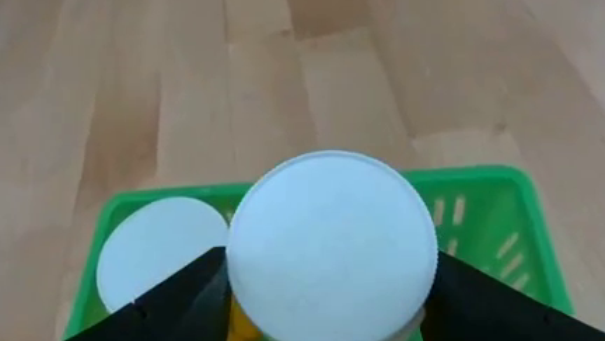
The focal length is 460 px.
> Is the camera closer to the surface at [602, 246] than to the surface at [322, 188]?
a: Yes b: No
b
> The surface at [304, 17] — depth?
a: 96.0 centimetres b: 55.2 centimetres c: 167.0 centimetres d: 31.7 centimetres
d
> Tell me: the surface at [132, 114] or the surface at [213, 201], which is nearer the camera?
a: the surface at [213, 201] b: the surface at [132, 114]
a
